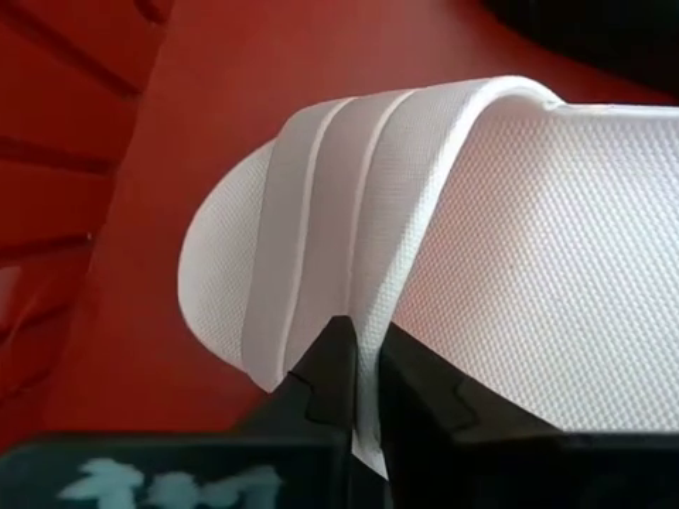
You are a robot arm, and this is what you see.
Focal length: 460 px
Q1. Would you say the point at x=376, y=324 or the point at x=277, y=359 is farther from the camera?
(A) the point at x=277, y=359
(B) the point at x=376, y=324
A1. (A)

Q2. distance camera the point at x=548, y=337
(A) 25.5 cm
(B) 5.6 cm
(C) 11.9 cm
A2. (C)

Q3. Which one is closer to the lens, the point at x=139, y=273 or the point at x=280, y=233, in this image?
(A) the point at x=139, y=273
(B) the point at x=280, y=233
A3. (B)

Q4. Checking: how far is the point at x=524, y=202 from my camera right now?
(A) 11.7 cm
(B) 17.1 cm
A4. (A)

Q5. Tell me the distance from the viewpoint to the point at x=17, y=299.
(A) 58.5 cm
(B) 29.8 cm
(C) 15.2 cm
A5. (C)

